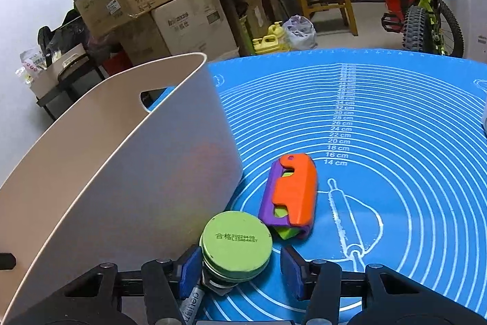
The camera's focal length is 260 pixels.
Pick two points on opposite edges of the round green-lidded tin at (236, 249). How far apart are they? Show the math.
True size: about 4.7 cm
Edge pixels: (232, 210), (240, 283)
Apparent size = sqrt((240 - 232)^2 + (283 - 210)^2) = 73 px
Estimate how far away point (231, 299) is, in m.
0.169
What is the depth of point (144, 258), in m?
0.139
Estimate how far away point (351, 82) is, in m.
0.291
